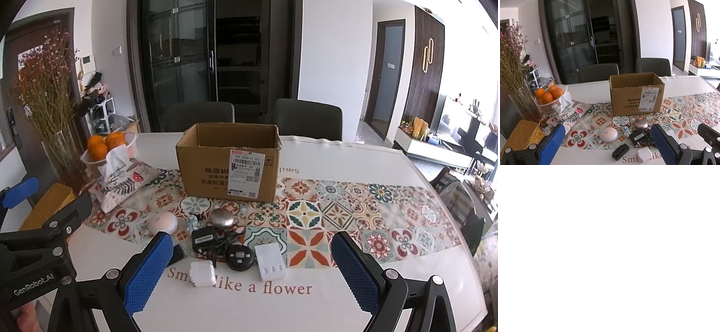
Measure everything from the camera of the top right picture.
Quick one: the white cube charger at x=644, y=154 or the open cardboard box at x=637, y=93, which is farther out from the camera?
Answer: the open cardboard box
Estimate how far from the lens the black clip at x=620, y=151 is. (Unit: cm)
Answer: 31.0 centimetres
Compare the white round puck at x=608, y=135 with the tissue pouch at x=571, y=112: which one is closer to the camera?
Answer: the white round puck
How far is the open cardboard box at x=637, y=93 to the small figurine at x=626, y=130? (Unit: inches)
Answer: 6.1 inches
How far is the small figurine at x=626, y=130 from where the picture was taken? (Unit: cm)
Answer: 39.3 centimetres
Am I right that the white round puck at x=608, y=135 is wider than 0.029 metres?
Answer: yep
